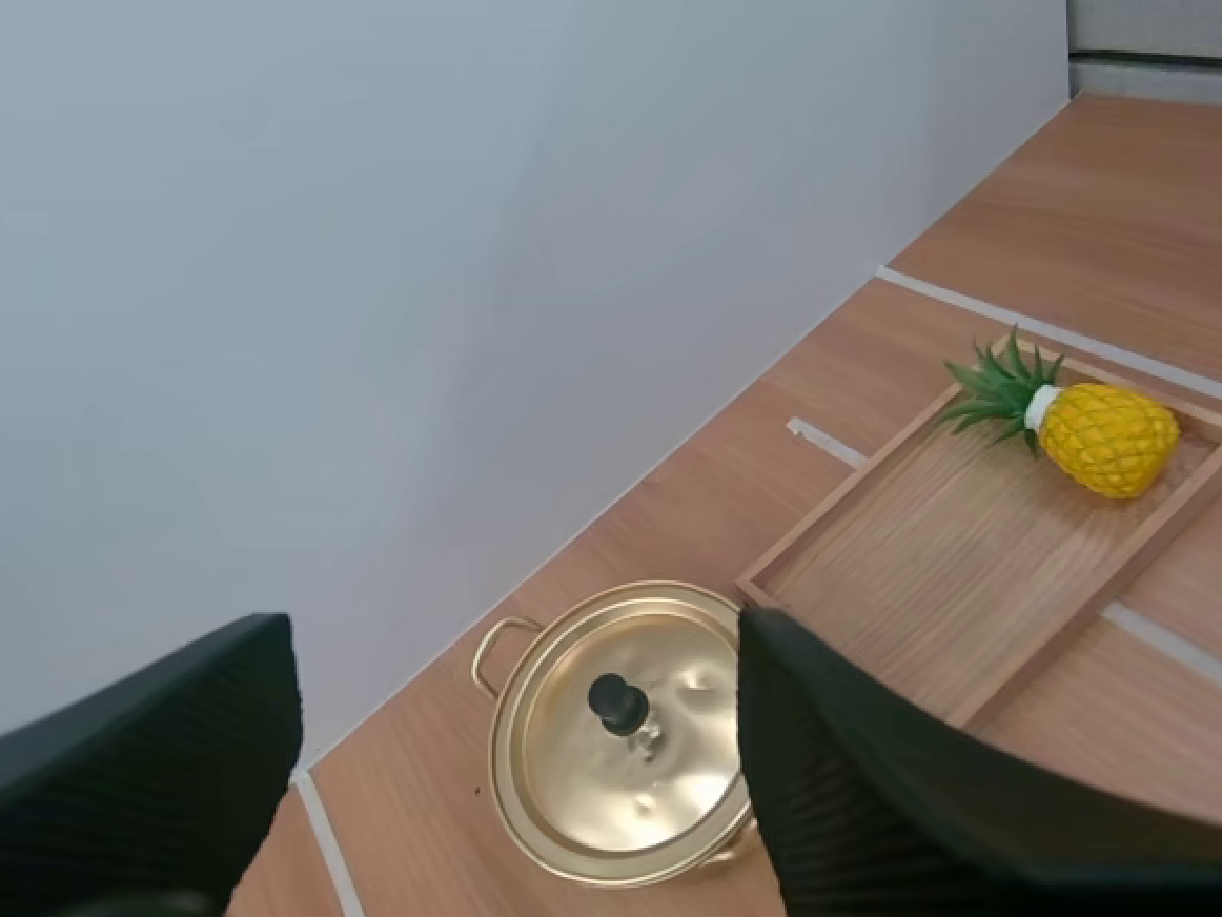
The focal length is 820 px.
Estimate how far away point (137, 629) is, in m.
0.48
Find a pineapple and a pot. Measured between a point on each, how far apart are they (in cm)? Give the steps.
Pineapple: at (1105, 438), depth ≈ 44.1 cm
Pot: at (632, 751), depth ≈ 42.2 cm
Offset across the image ≈ 30.5 cm
Depth offset = 44.1 − 42.2 = 1.9 cm
Straight-line distance = √(offset across the image² + depth offset²) = √(30.5² + 1.9²) = 30.6 cm
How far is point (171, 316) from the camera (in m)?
0.42
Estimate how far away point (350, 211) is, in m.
0.44
